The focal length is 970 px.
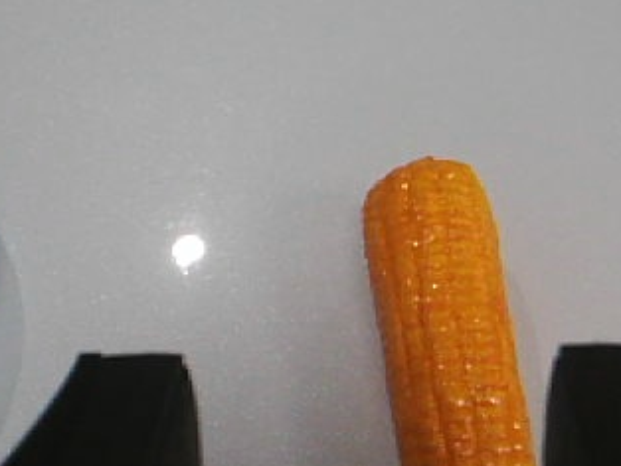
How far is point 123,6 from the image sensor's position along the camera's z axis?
0.433m

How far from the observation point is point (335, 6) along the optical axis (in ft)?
1.377

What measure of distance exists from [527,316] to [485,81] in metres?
0.105

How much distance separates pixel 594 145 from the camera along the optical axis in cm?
36.8

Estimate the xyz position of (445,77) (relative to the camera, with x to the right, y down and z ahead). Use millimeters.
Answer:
(55, -63, 393)

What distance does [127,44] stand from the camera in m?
0.421

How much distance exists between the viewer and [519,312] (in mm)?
336

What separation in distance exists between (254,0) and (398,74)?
0.257ft

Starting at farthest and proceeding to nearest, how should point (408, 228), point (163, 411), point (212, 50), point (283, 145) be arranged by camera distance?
1. point (212, 50)
2. point (283, 145)
3. point (408, 228)
4. point (163, 411)

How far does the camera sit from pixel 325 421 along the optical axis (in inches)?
12.79

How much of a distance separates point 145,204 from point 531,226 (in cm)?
14.6

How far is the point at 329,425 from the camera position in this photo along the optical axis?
0.324 metres

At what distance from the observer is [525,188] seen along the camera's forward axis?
0.362 metres

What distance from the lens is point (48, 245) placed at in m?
0.372

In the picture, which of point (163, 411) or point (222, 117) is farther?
point (222, 117)

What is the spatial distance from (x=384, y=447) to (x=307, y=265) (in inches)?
2.84

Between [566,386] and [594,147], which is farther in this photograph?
[594,147]

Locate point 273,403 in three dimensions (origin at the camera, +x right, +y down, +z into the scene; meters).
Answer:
(-0.012, 0.056, 0.330)

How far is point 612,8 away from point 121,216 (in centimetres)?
21.9

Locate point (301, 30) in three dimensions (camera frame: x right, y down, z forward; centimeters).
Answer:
(-0.4, -8.7, 41.5)

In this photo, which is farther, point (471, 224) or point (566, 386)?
point (471, 224)

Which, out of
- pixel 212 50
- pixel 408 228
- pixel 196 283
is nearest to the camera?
pixel 408 228

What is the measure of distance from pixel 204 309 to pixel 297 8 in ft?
0.483
